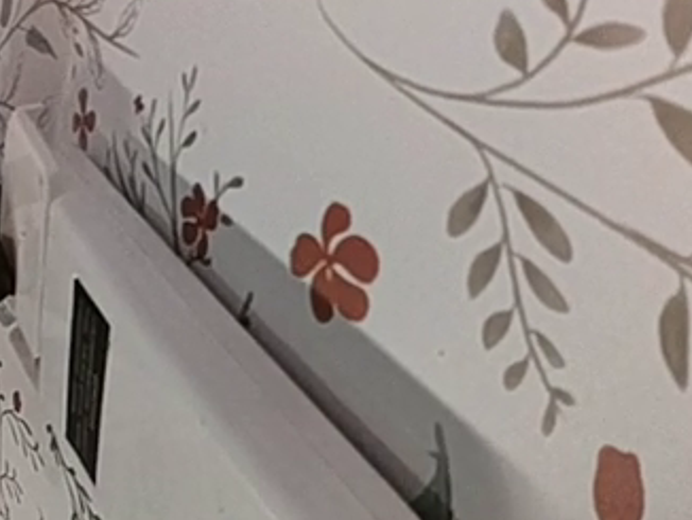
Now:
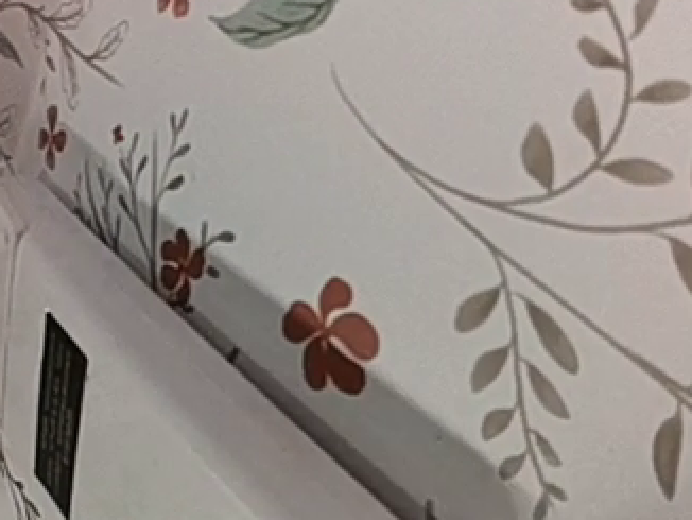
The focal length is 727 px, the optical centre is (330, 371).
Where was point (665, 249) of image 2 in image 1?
[646, 110]
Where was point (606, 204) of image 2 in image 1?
[581, 76]
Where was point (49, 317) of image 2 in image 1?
[77, 283]
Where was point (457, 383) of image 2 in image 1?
[454, 291]
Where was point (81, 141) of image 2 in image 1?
[108, 117]
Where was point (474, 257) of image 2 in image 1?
[460, 156]
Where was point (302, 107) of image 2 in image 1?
[294, 41]
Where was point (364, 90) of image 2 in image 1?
[346, 13]
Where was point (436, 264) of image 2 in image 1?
[425, 170]
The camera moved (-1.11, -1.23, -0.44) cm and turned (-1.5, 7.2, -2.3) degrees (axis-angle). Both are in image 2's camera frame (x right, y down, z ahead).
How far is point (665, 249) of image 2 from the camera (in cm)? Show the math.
Same point in image 1: (646, 110)
Lens distortion: too large to triangulate
Depth ≈ 6.7 cm
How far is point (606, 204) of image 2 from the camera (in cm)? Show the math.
Same point in image 1: (581, 76)
Lens distortion: too large to triangulate
Depth ≈ 7.0 cm
